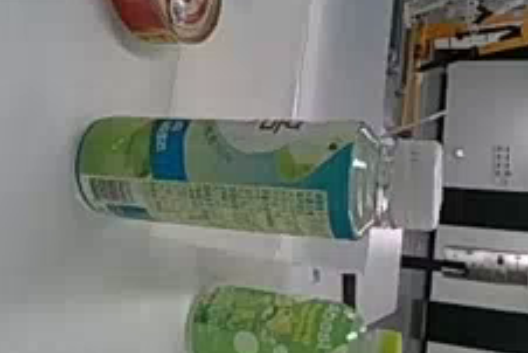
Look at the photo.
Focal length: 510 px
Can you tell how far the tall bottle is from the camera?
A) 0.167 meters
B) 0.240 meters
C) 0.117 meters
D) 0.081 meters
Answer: B
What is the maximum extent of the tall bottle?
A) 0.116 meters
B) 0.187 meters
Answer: B
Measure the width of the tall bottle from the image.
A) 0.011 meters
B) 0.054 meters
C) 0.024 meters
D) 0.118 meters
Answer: B
